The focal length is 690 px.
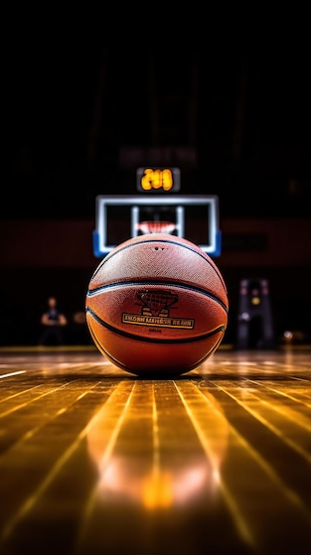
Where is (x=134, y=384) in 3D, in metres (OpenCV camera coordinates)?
(-0.12, 0.62, 3.97)

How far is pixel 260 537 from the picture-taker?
1.10 meters

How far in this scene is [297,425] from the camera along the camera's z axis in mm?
2267

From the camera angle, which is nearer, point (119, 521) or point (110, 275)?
point (119, 521)

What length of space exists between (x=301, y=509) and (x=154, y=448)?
67 cm

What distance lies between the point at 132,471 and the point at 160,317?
2.25 meters

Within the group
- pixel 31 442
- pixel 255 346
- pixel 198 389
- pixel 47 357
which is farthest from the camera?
pixel 255 346

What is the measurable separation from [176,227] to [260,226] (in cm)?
441

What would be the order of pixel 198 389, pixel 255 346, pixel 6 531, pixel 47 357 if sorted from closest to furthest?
pixel 6 531
pixel 198 389
pixel 47 357
pixel 255 346

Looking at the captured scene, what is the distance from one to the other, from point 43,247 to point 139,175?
4619mm

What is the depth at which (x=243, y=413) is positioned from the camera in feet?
8.43

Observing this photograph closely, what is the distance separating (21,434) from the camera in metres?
2.14

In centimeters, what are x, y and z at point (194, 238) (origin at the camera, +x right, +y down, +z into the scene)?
(93, -93, 1648)

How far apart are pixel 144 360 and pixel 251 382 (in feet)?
2.25

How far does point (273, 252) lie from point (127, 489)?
633 inches

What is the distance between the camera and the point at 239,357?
952cm

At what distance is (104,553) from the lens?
1.03m

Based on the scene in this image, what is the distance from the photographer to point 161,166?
60.2 feet

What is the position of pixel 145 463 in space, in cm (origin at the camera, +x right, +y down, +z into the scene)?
(-2, 45, 167)

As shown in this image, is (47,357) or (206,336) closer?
(206,336)

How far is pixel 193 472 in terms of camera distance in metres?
1.56

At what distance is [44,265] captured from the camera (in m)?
17.5

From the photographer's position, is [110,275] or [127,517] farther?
[110,275]
